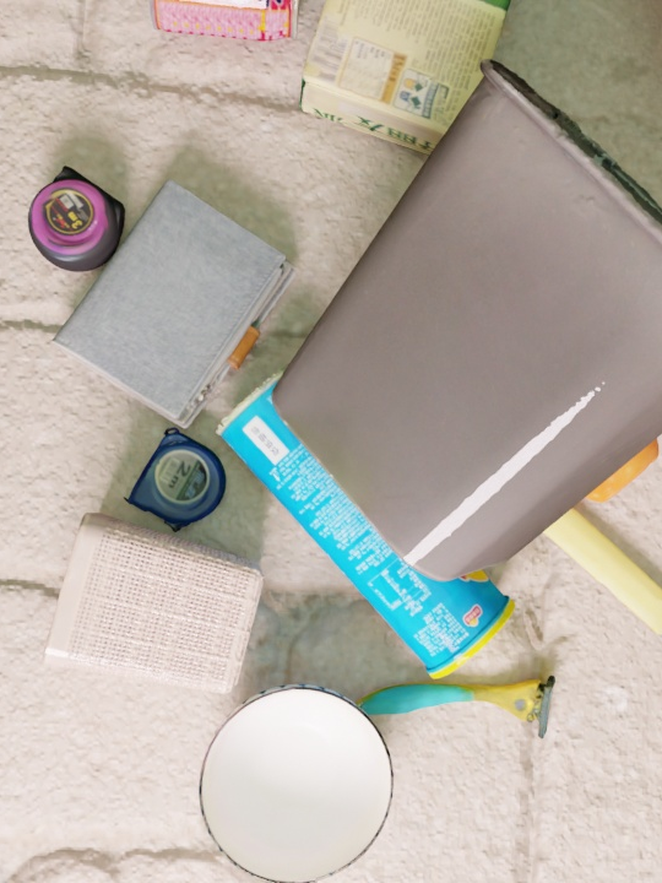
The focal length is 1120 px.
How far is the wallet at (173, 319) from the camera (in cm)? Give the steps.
Opposite edges: (234, 220), (118, 387)
Physical span across the line of sight ≈ 13.1 cm
Apparent span = √((234 - 118)² + (387 - 220)²) = 203 px
Distance from the camera = focal length · physical span / apparent span = 1120 · 13.1 / 203 = 72.3 cm
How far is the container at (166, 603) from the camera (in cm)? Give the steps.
Opposite edges: (62, 583), (252, 631)
Physical span across the line of sight ≈ 12.0 cm
Apparent span = √((252 - 62)² + (631 - 583)²) = 196 px
Distance from the camera = focal length · physical span / apparent span = 1120 · 12.0 / 196 = 68.6 cm
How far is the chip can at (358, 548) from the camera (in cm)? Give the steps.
Opposite edges: (238, 404), (481, 647)
Physical span across the line of sight ≈ 21.9 cm
Apparent span = √((481 - 238)² + (647 - 404)²) = 344 px
Distance from the camera = focal length · physical span / apparent span = 1120 · 21.9 / 344 = 71.3 cm
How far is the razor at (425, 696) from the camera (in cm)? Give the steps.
Opposite edges: (359, 702), (547, 727)
Physical span across the line of sight ≈ 12.4 cm
Apparent span = √((547 - 359)² + (727 - 702)²) = 190 px
Distance from the camera = focal length · physical span / apparent span = 1120 · 12.4 / 190 = 73.1 cm
